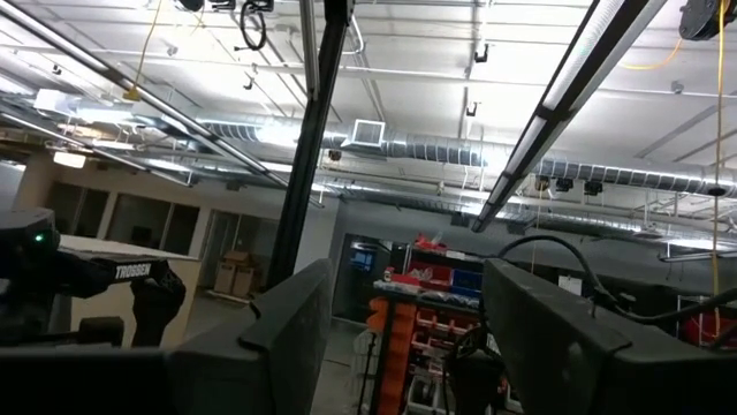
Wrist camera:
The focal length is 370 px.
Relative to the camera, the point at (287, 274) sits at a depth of 0.7 metres.
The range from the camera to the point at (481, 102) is 3.4 metres.
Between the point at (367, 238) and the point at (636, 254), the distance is 3.5 metres.
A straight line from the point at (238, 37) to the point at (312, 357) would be 3.5 metres long.
